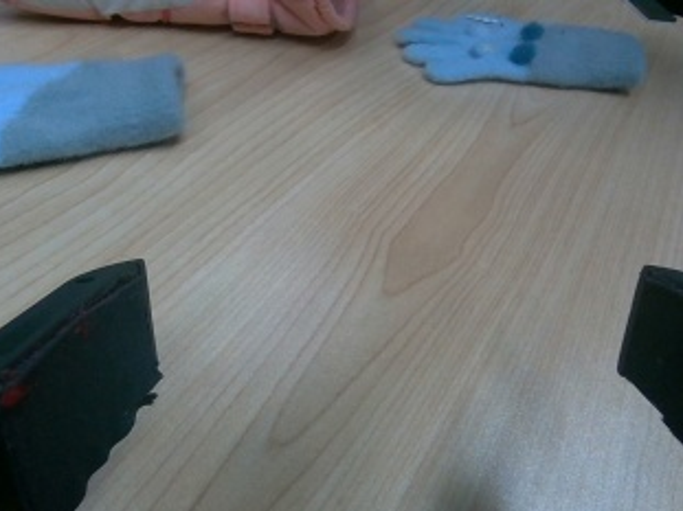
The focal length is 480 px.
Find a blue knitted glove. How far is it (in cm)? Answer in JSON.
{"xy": [466, 49], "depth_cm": 26.5}
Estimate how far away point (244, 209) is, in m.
0.172
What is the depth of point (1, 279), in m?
0.141
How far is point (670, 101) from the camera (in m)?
0.263
